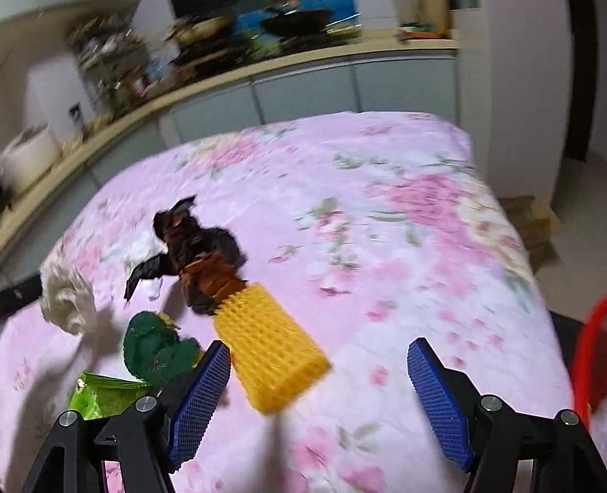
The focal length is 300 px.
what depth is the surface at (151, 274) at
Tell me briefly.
The depth of the surface at (151, 274) is 20.0 cm.
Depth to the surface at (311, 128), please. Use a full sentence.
Measured from the camera, the surface at (311, 128) is 42.6 cm away.
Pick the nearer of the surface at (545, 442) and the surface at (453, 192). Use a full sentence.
Looking at the surface at (545, 442) and the surface at (453, 192), what sits nearer the lens is the surface at (545, 442).
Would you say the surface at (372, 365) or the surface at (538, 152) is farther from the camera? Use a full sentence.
Depth comparison of the surface at (372, 365) and the surface at (538, 152): the farther is the surface at (538, 152).
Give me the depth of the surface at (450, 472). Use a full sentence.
From where the picture was taken, the surface at (450, 472) is about 8.9 cm away.
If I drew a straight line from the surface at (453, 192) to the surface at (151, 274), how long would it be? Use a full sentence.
A straight line from the surface at (453, 192) to the surface at (151, 274) would be 25.9 cm long.
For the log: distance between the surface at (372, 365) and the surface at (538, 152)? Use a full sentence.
A string stretched from the surface at (372, 365) to the surface at (538, 152) would measure 101.0 cm.
